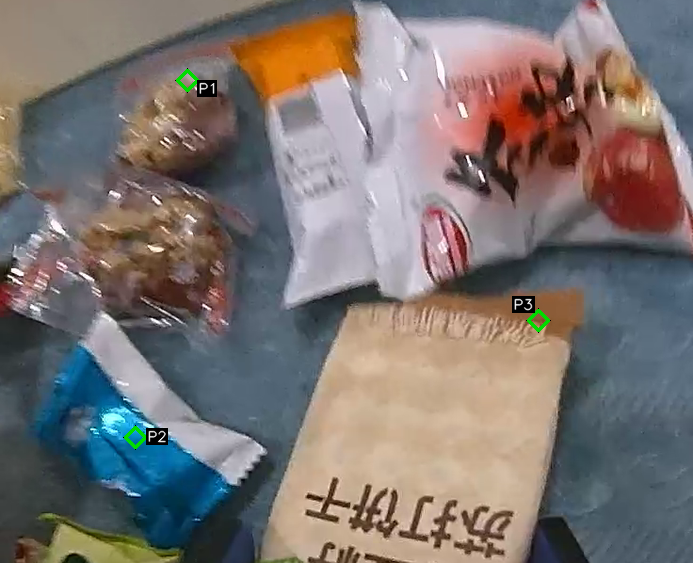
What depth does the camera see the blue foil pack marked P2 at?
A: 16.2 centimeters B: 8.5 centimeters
A
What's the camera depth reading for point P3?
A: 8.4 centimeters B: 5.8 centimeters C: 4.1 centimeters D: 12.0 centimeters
D
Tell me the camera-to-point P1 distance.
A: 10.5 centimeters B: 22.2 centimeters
B
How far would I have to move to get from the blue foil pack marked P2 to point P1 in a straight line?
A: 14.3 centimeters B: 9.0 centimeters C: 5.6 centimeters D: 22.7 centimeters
A
